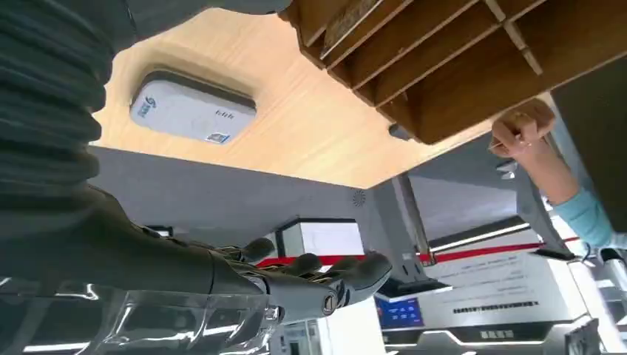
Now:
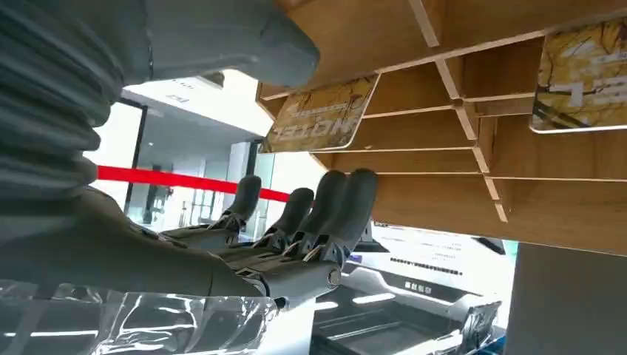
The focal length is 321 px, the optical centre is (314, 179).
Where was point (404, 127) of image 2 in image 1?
[425, 15]
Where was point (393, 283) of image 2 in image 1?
[468, 338]
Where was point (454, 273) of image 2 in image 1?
[528, 304]
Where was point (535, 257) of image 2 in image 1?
[590, 123]
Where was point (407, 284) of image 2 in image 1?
[483, 334]
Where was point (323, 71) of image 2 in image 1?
out of view
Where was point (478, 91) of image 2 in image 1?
out of view
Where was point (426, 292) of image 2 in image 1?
[509, 336]
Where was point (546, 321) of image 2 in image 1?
out of view
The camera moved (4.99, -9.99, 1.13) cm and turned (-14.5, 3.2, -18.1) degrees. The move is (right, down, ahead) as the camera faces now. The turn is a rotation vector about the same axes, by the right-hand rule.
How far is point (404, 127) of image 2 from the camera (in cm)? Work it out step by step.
Same point in image 1: (425, 15)
Lens distortion: small
With the camera's turn undone = (425, 15) rotated by (14.5, -3.2, 18.1) degrees = (487, -48)
Shift in y = -48 - 127 = -175 px
Pixels from centre = -48 - 179 = -227 px
Depth = (focal length × move down - pixels from centre × move ahead) / shift = (321 × (-9.99) - (-227) × 1.13) / (-175) = (-3206.79 - (-256.51)) / (-175) = -2950.28 / (-175) = 16.9 cm
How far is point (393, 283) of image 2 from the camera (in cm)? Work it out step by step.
Same point in image 1: (468, 338)
Lens distortion: small
With the camera's turn undone = (468, 338) rotated by (14.5, -3.2, 18.1) degrees = (395, 277)
Shift in y = 277 - 283 = -6 px, too small to triangulate
Estimated depth ≈ 651.3 cm
